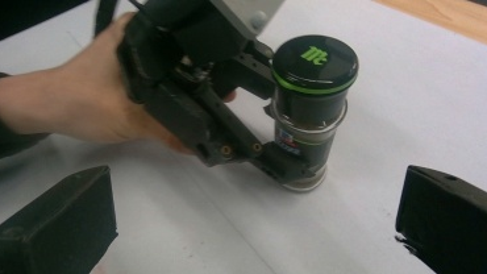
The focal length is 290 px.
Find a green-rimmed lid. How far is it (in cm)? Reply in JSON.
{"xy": [315, 63], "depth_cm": 13.3}
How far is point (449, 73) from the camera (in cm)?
25.9
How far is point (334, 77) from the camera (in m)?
0.128
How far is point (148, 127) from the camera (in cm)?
18.1
